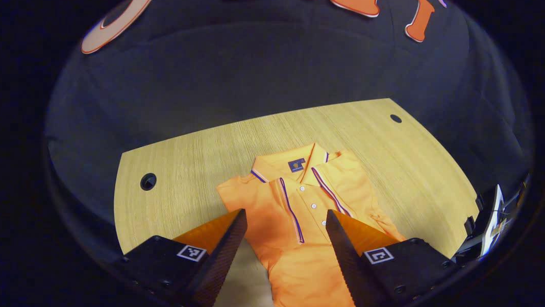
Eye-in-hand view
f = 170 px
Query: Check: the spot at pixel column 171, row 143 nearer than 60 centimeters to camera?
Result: yes
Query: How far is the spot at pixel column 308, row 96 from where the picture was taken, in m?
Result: ~0.459 meters
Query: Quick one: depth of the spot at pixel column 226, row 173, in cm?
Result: ~34.9 centimeters
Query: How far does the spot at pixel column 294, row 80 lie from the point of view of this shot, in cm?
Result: ~40.3 centimeters
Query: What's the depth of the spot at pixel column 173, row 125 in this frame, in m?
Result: ~0.398 meters
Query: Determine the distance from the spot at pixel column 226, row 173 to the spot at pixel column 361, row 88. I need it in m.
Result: ~0.532 meters
